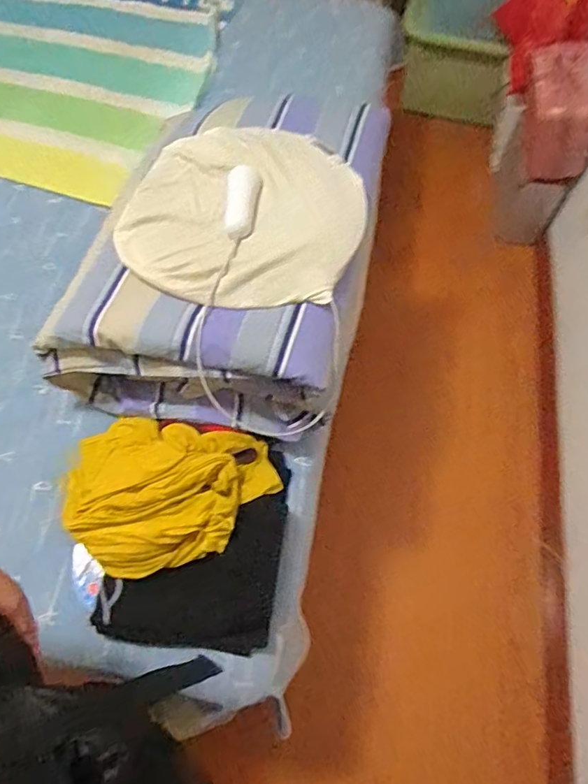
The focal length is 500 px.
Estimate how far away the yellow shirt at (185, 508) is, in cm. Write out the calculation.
Opposite edges: (63, 486), (284, 486)
True span ≈ 33.7 cm
Apparent span = 284 - 63 = 221 px
Distance = focal length * true span / apparent span = 500 * 33.7 / 221 = 76.2 cm
